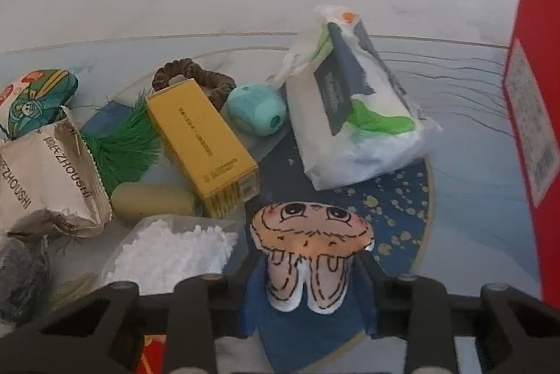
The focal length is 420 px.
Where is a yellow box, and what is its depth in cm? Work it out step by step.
Position in the image: (211, 156)
Edges: (178, 162), (230, 128)
Size in pixels = √((230 − 178)² + (162 − 128)²) = 62 px
Physical size ≈ 3.2 cm
Depth = focal length × physical size ÷ size in pixels = 420 × 3.2 ÷ 62 = 21.7 cm
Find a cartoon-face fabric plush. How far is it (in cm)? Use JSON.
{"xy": [309, 244], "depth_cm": 12.7}
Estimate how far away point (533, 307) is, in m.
0.08
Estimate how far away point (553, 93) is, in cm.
17.6
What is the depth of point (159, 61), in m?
0.32
